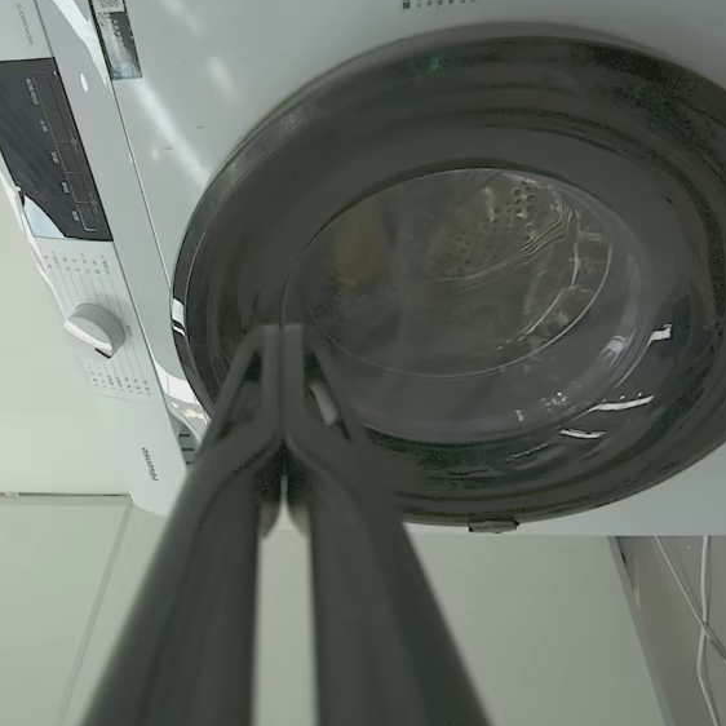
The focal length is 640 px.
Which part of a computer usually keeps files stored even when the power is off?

The hard drive or SSD

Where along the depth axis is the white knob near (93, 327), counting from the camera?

Roughly 0.587 m.

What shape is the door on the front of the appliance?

Round, like a thick ring

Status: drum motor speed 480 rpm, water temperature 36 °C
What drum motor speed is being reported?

The reported drum motor speed is 480 rpm.

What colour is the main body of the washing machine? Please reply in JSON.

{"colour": "white"}

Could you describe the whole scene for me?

A dark two-fingered gripper reaches toward the front of a white Hisense washing machine, which appears turned sideways in the view. The machine has a large round door with a see-through centre, and a display and a dial sit on the panel to the left. Pale surfaces surround it, and some light-coloured cables are visible in the lower right corner.

